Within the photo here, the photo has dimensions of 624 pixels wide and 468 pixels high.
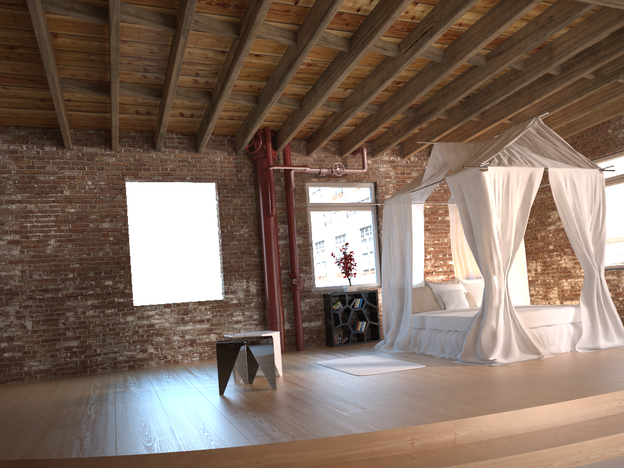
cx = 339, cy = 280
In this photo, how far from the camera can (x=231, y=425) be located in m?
3.79

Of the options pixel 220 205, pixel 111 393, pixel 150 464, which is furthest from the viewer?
pixel 220 205

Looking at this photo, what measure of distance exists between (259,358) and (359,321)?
3789 mm

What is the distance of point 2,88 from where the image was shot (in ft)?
19.8

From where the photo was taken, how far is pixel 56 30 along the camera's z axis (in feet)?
16.5

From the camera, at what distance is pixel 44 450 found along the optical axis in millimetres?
3489

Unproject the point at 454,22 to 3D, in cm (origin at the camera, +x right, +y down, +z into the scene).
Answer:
(108, -242, 503)

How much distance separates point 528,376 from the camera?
4782 millimetres

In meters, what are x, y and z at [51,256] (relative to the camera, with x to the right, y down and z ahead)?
(-3.86, -0.32, 7.23)

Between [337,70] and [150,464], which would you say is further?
[337,70]

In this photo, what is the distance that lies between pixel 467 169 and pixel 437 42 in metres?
1.44

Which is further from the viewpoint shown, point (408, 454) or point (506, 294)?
point (506, 294)

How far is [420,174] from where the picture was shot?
790 cm

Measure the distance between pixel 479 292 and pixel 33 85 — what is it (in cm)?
632

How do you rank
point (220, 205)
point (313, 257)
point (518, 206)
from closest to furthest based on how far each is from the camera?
point (518, 206) → point (220, 205) → point (313, 257)

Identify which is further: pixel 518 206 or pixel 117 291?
pixel 117 291

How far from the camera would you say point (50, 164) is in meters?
7.28

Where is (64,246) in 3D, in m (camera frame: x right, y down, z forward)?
(-3.72, -0.46, 7.30)

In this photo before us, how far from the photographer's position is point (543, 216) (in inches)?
380

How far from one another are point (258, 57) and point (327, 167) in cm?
309

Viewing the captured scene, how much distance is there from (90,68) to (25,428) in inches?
149

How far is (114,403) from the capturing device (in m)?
4.98

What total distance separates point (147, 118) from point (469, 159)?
170 inches
